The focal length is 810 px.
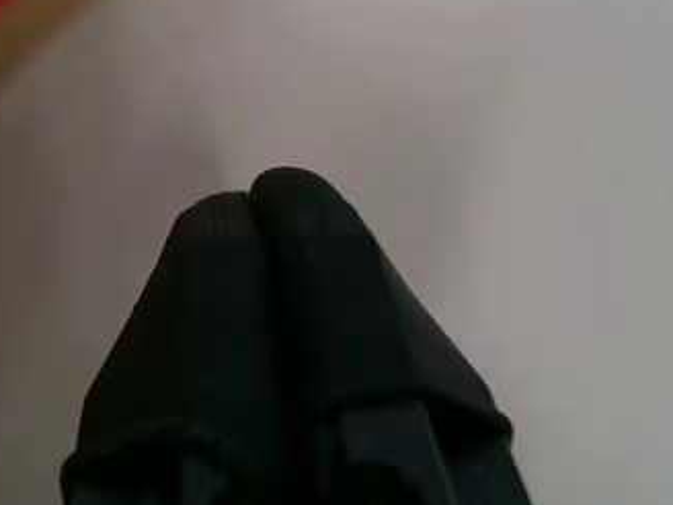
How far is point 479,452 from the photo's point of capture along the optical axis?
65mm

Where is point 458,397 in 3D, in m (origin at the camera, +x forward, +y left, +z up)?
(0.065, -0.009, -0.011)

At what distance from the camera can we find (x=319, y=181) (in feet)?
0.277

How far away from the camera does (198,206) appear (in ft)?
0.274

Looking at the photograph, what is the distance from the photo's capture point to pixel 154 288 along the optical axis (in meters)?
0.070

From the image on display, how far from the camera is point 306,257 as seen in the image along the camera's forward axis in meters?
0.072

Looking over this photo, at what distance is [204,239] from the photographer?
74 mm

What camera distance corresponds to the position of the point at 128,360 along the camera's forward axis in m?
0.064

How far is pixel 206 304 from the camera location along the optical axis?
0.217ft

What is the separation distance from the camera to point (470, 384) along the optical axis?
0.067m
